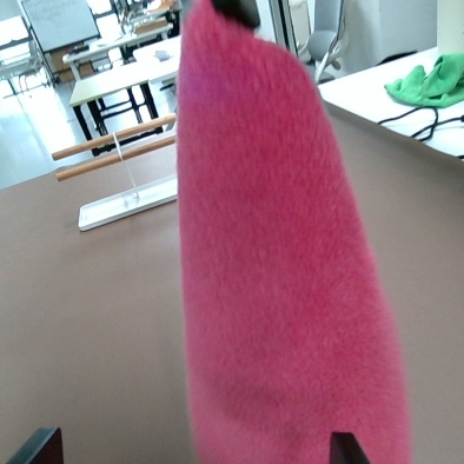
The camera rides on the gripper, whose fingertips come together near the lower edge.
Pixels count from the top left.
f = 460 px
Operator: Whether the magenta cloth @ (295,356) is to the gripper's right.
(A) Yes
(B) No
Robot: A
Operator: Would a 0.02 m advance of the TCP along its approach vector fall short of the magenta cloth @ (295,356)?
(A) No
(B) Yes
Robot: B
